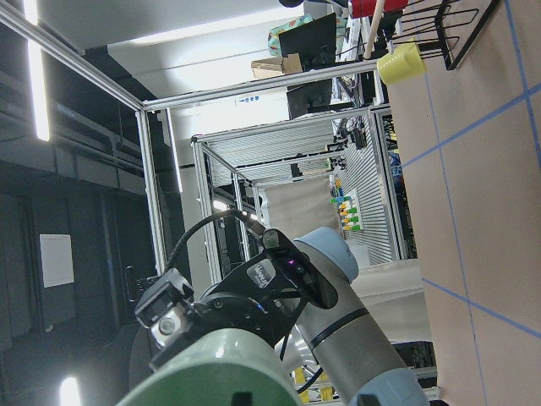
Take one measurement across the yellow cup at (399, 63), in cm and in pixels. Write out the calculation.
Actual size ≈ 6.1 cm
Edges: (394, 50), (405, 78)
Apparent size = √((405 - 394)² + (78 - 50)²) = 30 px
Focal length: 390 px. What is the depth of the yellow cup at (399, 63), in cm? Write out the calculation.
Depth = focal length · actual size / apparent size = 390 · 6.1 / 30 = 79.3 cm
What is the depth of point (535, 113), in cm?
58.9
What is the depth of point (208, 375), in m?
0.180
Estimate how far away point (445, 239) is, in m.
1.081
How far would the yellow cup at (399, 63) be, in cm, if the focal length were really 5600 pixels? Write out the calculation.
Depth = focal length · actual size / apparent size = 5600 · 6.1 / 30 = 1138.7 cm
